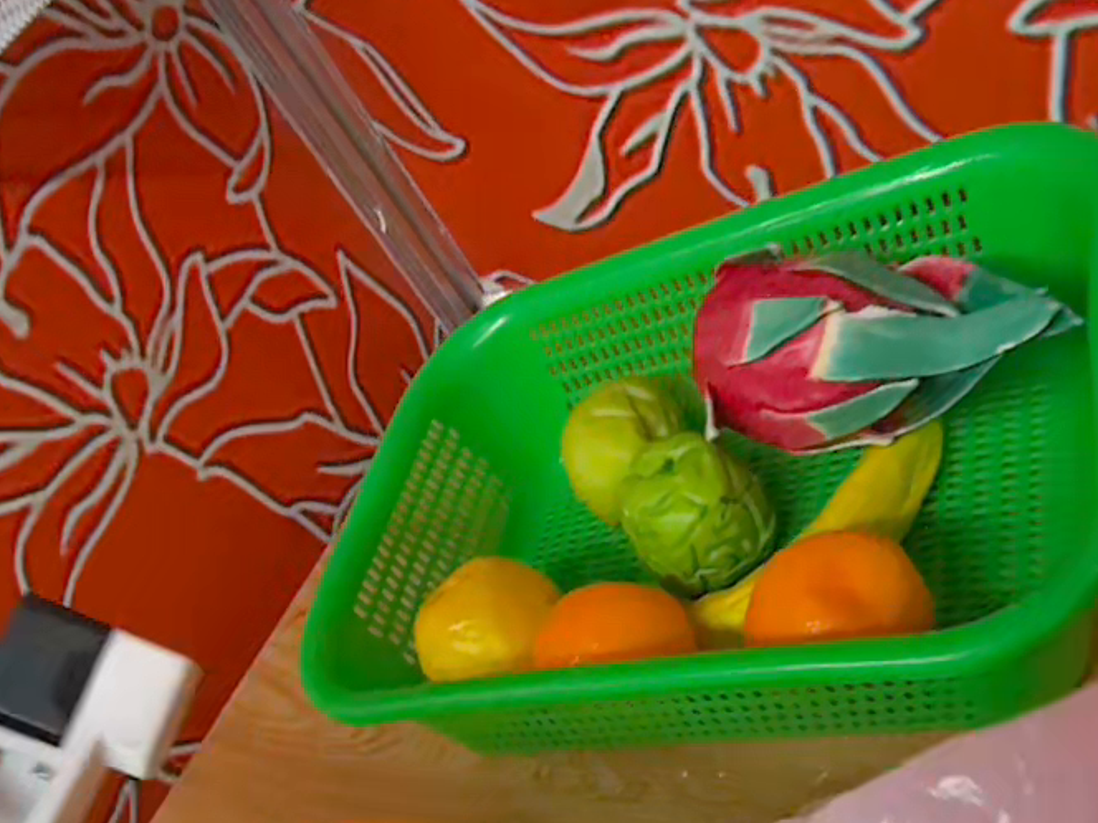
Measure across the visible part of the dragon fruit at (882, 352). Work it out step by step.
Actual span ≈ 13.1 cm
Endpoints: (693, 352), (1004, 352)
Span in pixels = 1004 − 693 = 311 px
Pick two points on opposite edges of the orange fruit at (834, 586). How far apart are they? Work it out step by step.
Actual span ≈ 6.2 cm
Endpoints: (753, 594), (921, 578)
Span in pixels = √((921 − 753)² + (594 − 578)²) = 169 px
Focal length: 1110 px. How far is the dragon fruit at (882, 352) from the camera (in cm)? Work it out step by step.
Distance from the camera = focal length × actual span ÷ span in pixels = 1110 × 13.1 ÷ 311 = 46.8 cm
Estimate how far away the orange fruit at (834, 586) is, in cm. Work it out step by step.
Distance from the camera = focal length × actual span ÷ span in pixels = 1110 × 6.2 ÷ 169 = 40.7 cm
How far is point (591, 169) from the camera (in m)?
0.736
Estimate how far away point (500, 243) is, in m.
0.843
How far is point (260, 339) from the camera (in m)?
0.795
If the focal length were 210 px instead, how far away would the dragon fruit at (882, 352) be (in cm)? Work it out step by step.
Distance from the camera = focal length × actual span ÷ span in pixels = 210 × 13.1 ÷ 311 = 8.8 cm
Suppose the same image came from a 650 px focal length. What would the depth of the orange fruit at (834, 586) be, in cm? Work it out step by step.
Distance from the camera = focal length × actual span ÷ span in pixels = 650 × 6.2 ÷ 169 = 23.8 cm
